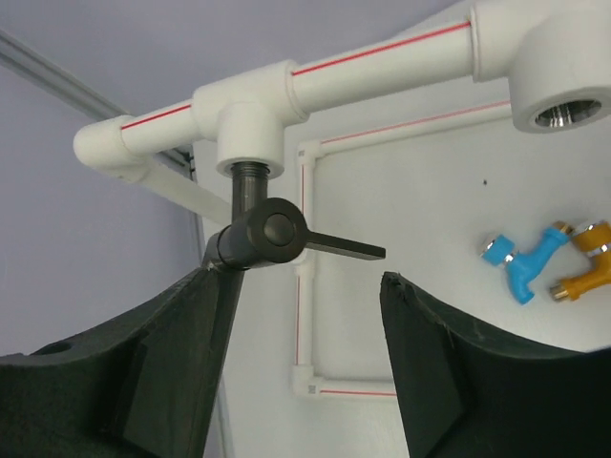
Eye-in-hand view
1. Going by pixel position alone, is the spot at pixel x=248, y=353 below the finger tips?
Yes.
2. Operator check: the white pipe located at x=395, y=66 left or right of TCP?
Right.
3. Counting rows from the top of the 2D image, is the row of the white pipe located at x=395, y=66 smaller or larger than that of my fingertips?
Smaller.
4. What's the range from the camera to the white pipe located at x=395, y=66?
17 centimeters.
